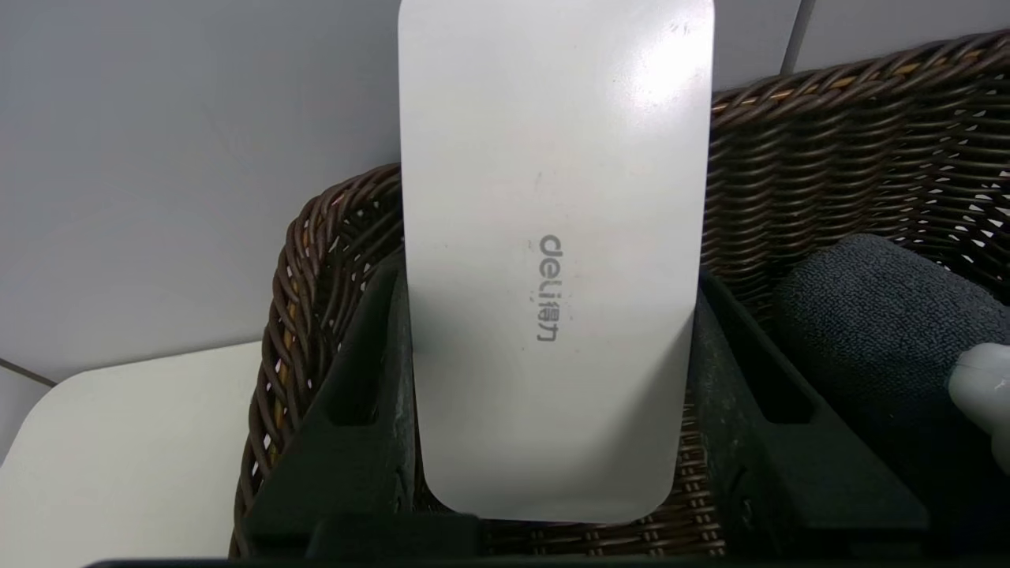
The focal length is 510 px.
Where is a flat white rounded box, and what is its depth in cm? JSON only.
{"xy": [551, 158], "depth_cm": 9.5}
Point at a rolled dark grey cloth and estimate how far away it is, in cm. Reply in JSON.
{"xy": [868, 315], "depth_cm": 17.1}
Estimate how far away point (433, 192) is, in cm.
9.9
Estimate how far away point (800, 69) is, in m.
0.18
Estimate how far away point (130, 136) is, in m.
0.18
